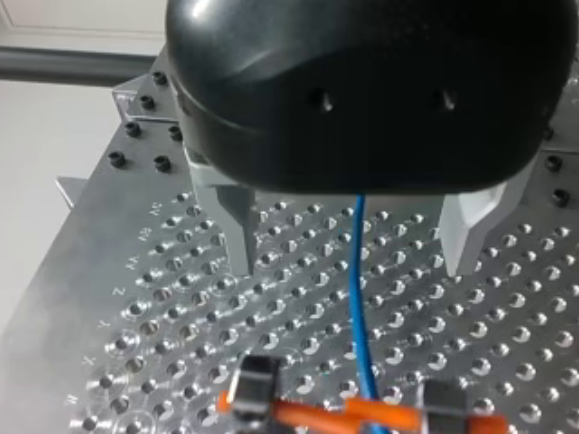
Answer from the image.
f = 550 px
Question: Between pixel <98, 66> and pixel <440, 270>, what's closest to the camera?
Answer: Pixel <440, 270>

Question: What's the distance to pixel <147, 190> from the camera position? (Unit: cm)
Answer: 34.0 centimeters

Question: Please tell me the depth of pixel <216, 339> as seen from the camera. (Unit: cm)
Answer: 26.8 centimeters

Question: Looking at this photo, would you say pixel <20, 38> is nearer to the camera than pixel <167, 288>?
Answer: No

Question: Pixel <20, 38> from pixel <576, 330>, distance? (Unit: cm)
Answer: 189.5 centimeters

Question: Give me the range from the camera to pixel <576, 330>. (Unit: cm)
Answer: 26.2 centimeters

